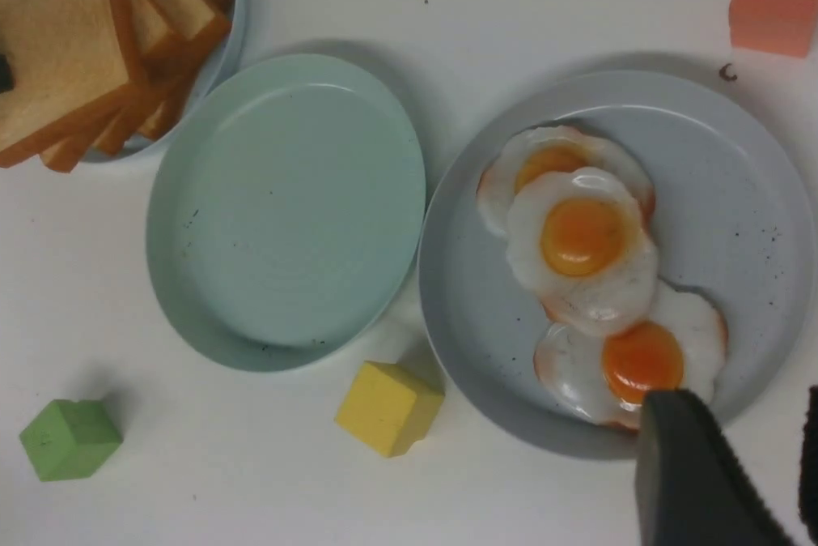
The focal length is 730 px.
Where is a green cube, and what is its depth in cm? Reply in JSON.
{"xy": [69, 439], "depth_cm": 42.7}
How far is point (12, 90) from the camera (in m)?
0.45
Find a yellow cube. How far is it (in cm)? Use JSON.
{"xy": [388, 406], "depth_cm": 35.6}
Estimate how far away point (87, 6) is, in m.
0.44
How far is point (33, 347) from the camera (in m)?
0.50
